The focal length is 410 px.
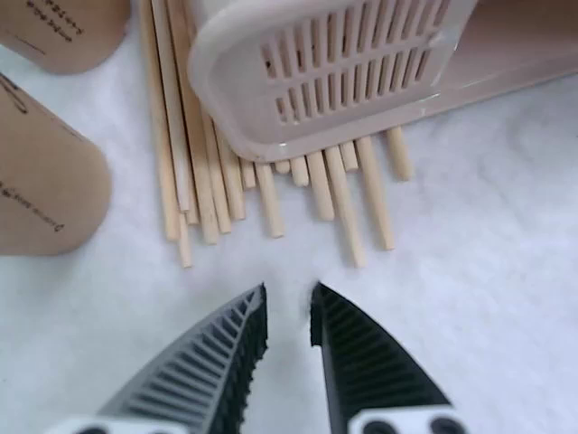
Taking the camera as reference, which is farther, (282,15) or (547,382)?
(547,382)

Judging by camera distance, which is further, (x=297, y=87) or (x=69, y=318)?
(x=69, y=318)

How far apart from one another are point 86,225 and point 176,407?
0.097 metres

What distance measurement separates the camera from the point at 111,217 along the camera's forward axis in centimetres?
16.6

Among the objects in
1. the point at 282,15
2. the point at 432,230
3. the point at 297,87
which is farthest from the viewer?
the point at 432,230

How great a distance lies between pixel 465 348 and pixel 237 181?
97mm

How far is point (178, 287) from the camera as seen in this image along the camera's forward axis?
0.156 m

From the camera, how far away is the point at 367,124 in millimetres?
148

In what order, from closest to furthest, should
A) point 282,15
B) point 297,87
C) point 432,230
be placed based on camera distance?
1. point 282,15
2. point 297,87
3. point 432,230

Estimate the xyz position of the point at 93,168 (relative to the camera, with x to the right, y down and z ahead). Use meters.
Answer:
(-0.073, -0.018, 0.153)

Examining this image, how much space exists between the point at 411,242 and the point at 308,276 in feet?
0.126

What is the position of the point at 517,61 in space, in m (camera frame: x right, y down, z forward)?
(0.082, -0.056, 0.147)

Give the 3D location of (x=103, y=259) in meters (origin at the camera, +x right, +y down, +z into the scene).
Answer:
(-0.075, 0.017, 0.164)

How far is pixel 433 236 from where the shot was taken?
0.470ft

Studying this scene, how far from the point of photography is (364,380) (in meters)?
0.088

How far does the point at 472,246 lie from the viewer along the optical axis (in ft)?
0.461

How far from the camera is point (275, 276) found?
0.494 ft

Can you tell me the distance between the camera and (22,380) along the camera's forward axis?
6.33 inches

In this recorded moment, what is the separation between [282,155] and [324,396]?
8.6 cm

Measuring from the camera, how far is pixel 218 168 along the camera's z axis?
0.503 ft

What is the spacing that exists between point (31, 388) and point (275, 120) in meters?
0.141

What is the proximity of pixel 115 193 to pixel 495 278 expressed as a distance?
14.7cm
